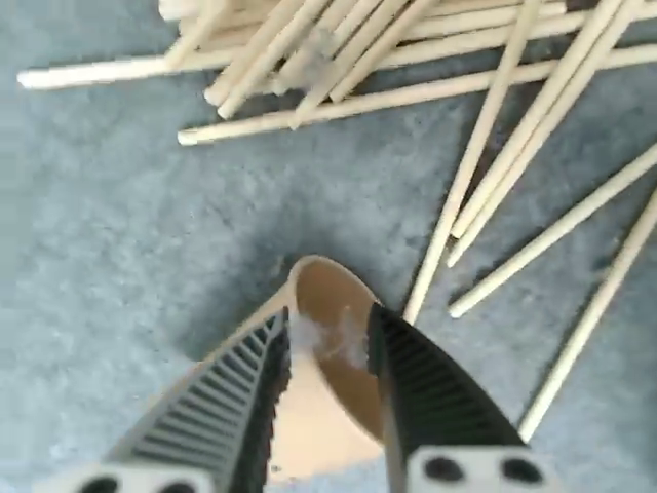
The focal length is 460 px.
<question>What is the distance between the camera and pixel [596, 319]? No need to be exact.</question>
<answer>around 8 in</answer>
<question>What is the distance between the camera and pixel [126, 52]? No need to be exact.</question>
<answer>around 7 in</answer>
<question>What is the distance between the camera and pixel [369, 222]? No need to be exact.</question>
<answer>around 7 in</answer>
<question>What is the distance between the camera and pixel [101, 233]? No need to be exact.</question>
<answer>around 8 in</answer>
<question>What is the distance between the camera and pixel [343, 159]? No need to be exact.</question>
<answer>around 7 in</answer>
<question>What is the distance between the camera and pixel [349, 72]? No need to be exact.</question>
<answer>around 6 in</answer>
